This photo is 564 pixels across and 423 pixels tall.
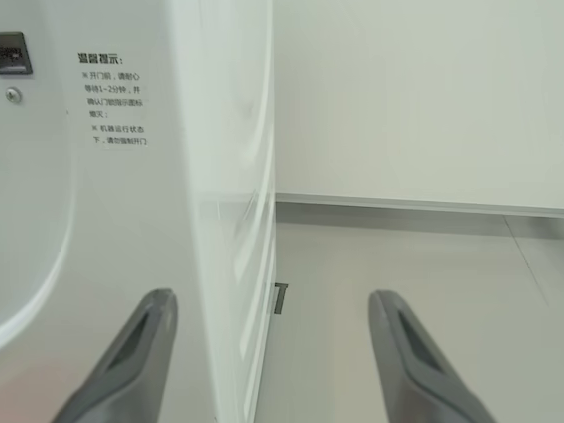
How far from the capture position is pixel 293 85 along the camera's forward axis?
823 mm

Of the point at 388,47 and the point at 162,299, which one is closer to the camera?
the point at 162,299

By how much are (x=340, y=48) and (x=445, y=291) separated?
1.372 ft

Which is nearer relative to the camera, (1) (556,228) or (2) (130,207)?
(2) (130,207)

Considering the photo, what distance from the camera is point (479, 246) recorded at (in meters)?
0.931

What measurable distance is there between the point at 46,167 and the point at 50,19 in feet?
0.282

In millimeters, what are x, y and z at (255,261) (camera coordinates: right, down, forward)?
(-28, 53, 513)

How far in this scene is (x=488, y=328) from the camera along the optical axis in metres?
0.732

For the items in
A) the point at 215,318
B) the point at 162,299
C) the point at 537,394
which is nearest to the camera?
the point at 162,299

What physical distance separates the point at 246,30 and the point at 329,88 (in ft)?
1.436

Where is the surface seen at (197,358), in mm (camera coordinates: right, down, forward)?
(-57, 98, 319)

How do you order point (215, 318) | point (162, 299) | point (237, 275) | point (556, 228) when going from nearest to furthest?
1. point (162, 299)
2. point (215, 318)
3. point (237, 275)
4. point (556, 228)

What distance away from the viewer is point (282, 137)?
34.42 inches

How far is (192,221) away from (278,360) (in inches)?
17.54

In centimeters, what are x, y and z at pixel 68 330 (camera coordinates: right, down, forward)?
(-14.1, 7.8, 31.2)

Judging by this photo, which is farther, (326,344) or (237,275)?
(326,344)

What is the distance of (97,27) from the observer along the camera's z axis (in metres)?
0.217

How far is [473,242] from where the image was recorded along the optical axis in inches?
37.15

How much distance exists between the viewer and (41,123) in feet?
0.843

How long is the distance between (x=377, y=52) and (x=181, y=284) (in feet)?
1.995

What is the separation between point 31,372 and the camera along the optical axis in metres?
0.337

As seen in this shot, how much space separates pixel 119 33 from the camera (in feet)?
0.716

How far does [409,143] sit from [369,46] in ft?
0.581
